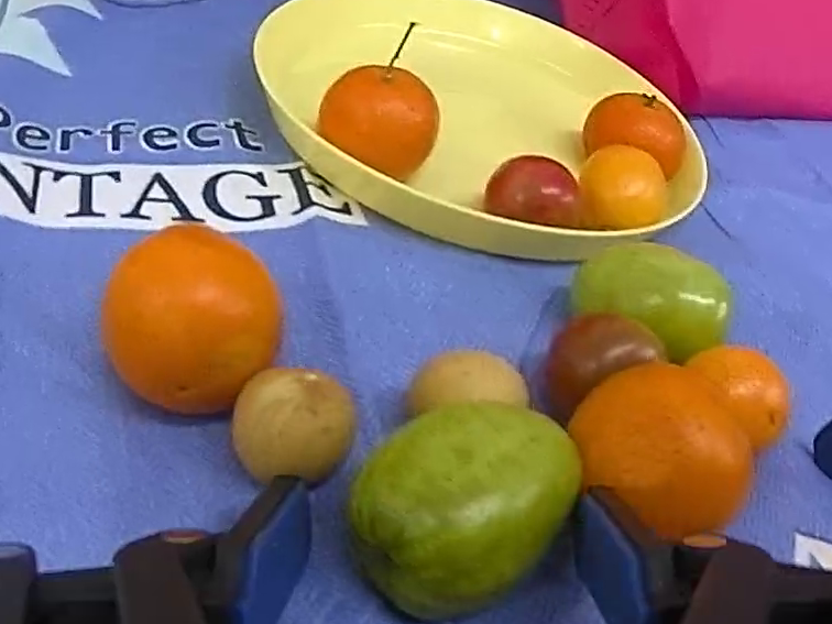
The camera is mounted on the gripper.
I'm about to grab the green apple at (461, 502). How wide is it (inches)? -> 1.7 in
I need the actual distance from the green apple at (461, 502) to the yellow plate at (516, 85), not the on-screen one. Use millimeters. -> 262 mm
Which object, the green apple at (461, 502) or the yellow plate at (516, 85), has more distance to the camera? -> The yellow plate
